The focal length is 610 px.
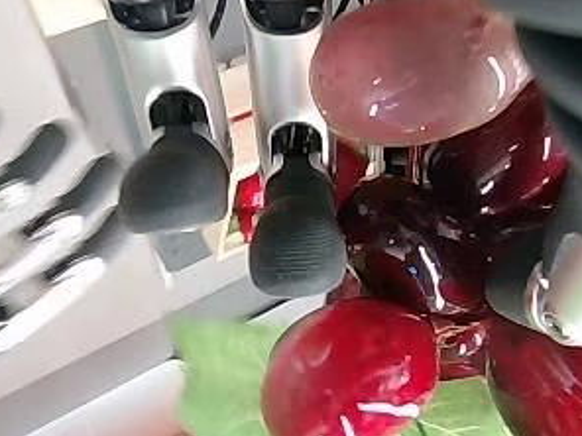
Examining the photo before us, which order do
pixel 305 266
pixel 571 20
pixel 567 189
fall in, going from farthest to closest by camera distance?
pixel 305 266 → pixel 567 189 → pixel 571 20

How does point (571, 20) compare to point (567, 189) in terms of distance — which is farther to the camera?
point (567, 189)

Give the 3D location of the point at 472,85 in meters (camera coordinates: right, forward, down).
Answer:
(0.030, 0.107, -0.022)

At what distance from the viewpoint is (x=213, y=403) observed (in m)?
0.21

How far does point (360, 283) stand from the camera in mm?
156

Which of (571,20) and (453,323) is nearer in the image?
(571,20)

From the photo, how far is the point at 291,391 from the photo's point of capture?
12.5 centimetres

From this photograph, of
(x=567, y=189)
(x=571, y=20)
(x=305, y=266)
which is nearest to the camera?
(x=571, y=20)

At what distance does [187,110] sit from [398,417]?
7.4 centimetres

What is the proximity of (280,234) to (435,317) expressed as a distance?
3.9cm

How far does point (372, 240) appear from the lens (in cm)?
13.4

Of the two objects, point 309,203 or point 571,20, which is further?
point 309,203

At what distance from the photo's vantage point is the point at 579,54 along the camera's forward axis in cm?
6.1

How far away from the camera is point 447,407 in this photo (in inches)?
6.77

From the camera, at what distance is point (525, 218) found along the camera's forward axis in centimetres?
12.5

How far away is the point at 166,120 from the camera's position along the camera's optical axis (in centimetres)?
13.3

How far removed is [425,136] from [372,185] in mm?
24

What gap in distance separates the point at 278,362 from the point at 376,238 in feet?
0.11

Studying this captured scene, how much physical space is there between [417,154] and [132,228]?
6.1 cm

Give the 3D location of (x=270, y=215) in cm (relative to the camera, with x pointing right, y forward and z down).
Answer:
(-0.4, 12.6, 0.0)

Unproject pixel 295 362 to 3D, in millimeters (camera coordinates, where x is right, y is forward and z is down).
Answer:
(1, 126, 30)

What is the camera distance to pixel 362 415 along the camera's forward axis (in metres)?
0.12
